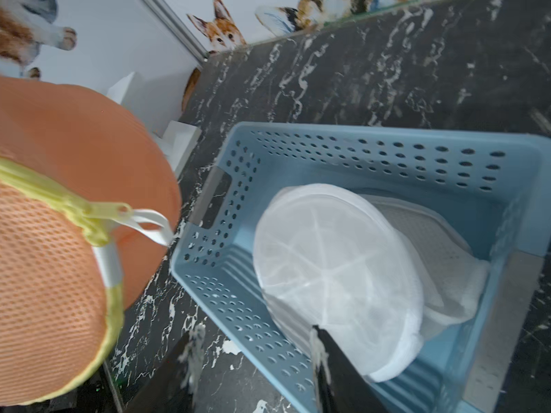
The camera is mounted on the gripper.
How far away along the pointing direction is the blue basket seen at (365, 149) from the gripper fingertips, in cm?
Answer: 17.0
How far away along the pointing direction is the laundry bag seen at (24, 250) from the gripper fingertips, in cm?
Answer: 2.3
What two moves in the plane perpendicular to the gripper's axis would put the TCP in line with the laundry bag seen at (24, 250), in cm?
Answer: 10.6 left; 2.6 up
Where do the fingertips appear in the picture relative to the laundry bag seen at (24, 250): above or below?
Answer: below
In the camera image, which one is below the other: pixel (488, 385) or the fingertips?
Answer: pixel (488, 385)
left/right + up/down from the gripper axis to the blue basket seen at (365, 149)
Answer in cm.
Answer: 10.8 right; 3.4 up
